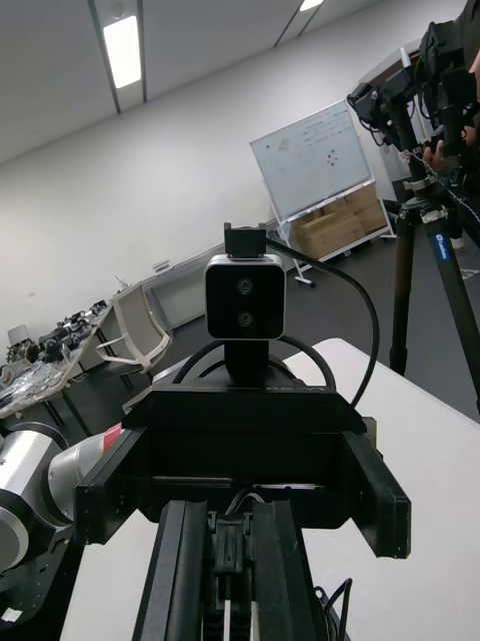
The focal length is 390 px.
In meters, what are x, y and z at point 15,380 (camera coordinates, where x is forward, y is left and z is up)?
(2.751, 1.543, -0.412)

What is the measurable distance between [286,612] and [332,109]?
4.620 metres

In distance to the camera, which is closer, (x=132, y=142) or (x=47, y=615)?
(x=47, y=615)

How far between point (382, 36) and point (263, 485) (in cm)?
580.3

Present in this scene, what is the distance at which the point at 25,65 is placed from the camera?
10.083ft

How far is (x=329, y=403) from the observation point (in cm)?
18.3

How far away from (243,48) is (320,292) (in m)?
2.827

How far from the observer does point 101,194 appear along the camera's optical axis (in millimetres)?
4569

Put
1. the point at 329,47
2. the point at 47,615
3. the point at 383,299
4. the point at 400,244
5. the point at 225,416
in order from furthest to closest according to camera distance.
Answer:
the point at 329,47 → the point at 383,299 → the point at 47,615 → the point at 400,244 → the point at 225,416

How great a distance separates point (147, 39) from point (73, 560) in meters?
3.927

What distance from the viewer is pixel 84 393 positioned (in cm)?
417.9

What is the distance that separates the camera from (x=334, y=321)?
123.14 inches

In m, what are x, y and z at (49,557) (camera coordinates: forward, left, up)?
(1.671, 0.795, -1.013)

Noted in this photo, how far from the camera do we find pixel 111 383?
411.0 cm

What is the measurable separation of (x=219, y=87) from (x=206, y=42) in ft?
2.173

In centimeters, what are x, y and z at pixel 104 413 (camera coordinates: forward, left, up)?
(335.2, 111.0, -78.1)

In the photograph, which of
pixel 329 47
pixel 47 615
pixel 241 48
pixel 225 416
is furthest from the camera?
pixel 329 47

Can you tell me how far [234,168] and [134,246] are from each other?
1.515 metres

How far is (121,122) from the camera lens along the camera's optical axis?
14.594 ft

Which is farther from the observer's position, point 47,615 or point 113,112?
point 113,112

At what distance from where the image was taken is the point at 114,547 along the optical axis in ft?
2.339

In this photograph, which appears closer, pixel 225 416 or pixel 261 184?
pixel 225 416

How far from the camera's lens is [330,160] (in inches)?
161.73
